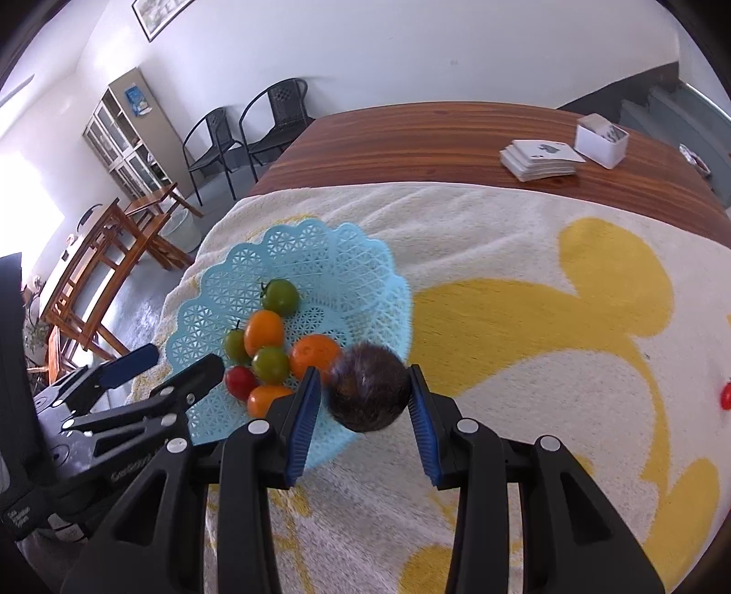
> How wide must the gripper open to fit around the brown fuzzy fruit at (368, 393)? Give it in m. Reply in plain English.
The brown fuzzy fruit at (368, 393) measures 0.035 meters across.
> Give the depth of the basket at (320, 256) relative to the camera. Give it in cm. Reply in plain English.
From where the picture was taken, the basket at (320, 256) is about 25.3 centimeters away.
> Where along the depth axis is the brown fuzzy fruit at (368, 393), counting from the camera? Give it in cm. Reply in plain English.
The brown fuzzy fruit at (368, 393) sits 10.2 centimeters from the camera.
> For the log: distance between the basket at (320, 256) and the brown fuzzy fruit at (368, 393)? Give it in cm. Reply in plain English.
The basket at (320, 256) and the brown fuzzy fruit at (368, 393) sit about 17.3 centimeters from each other.
